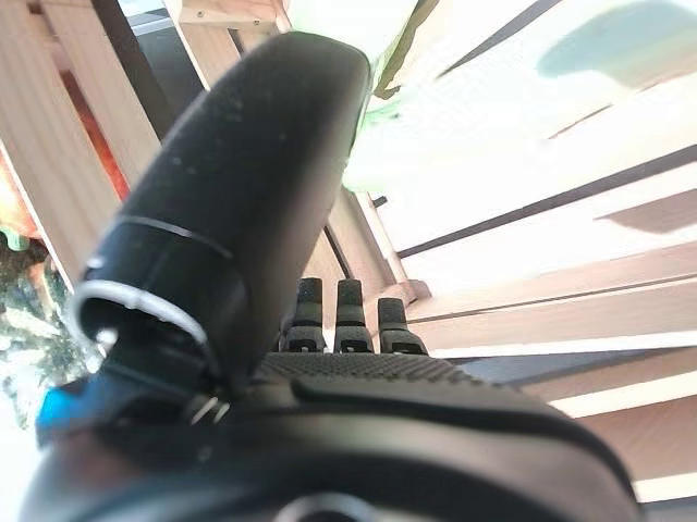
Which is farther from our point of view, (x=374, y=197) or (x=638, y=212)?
(x=374, y=197)

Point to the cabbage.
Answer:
(364, 120)

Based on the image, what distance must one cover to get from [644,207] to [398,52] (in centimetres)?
24.1

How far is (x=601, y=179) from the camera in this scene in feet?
0.823

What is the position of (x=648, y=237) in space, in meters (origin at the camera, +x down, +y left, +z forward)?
(-0.019, -0.245, 0.240)

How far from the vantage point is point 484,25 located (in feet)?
0.858

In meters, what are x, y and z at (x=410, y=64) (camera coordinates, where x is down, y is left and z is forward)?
(-0.189, -0.085, 0.310)

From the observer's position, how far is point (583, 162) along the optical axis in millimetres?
254

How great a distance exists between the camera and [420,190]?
13.94 inches

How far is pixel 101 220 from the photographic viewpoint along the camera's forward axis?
27.8cm

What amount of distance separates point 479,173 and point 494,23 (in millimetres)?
119

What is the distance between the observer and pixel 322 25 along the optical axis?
0.342m

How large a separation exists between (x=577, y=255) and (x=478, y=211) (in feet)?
0.291

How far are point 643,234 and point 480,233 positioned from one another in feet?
0.390

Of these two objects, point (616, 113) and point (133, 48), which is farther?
point (133, 48)

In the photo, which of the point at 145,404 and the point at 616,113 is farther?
the point at 616,113

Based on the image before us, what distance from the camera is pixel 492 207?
31.1 cm

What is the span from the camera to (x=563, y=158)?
0.858ft
